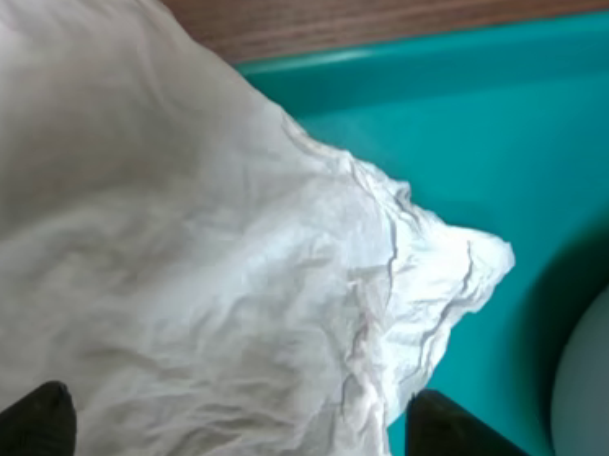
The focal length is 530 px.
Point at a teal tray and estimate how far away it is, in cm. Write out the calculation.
Pixel: (565, 129)
Opposite edges: (500, 26), (551, 386)
Apparent size = sqrt((551 - 500)**2 + (386 - 26)**2) = 364 px
Physical size ~ 10.7 cm
Depth = focal length * physical size / apparent size = 530 * 10.7 / 364 = 15.6 cm
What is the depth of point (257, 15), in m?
0.142
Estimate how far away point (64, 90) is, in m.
0.131
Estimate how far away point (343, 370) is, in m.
0.144
